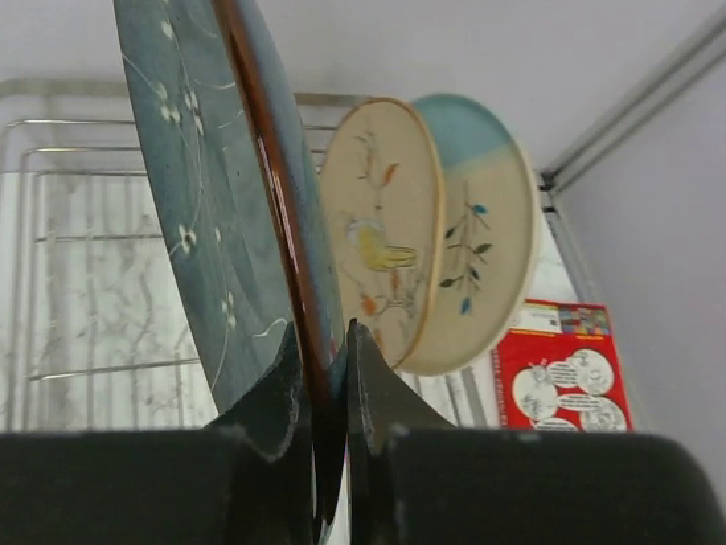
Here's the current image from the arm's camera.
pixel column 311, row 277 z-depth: 9.7 cm
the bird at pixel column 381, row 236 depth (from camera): 36.2 cm
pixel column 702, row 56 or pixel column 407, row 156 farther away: Pixel column 702, row 56
